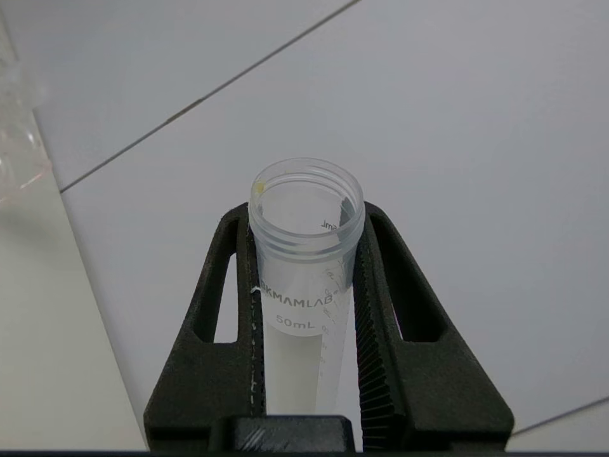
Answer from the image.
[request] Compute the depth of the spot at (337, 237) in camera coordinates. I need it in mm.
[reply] Approximately 148 millimeters.
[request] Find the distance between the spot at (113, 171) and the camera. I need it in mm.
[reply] Approximately 440 millimeters.
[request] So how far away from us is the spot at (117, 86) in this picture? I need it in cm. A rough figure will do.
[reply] Approximately 45 centimeters.
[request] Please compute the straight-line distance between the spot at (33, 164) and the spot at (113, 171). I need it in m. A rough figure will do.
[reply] Approximately 0.10 meters.
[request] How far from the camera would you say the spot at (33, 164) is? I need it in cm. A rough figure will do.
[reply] Approximately 34 centimeters.
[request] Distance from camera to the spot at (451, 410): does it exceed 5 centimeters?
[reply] Yes.
